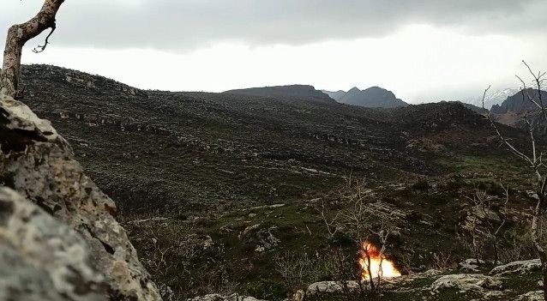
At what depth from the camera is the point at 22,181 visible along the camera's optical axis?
200 inches

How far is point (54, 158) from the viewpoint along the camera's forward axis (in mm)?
5687

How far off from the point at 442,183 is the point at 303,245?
26333 mm

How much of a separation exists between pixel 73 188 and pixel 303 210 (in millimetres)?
44742

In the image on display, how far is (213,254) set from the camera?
39.0 m

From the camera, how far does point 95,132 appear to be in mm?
79005

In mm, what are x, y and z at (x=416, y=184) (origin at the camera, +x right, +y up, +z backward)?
(19086, -4587, -54745)

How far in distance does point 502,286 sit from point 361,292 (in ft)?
23.0

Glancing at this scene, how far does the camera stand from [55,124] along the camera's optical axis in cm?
7507

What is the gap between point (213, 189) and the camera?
6387cm

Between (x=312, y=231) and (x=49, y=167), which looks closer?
(x=49, y=167)

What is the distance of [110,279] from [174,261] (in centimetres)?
3227

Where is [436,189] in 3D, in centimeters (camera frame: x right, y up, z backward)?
(2150, -508, -5390)

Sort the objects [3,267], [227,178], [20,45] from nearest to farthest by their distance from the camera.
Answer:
[3,267] → [20,45] → [227,178]

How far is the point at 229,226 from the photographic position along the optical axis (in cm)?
4368

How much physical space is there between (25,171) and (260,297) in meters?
23.5

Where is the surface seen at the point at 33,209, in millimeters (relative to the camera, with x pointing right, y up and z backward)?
(-1474, -363, -2509)

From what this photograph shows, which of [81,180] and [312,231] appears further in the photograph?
[312,231]

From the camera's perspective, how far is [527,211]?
48085 millimetres

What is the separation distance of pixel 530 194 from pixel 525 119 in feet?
148

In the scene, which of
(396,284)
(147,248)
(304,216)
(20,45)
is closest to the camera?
(20,45)

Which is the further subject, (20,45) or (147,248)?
(147,248)

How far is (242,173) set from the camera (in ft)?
235
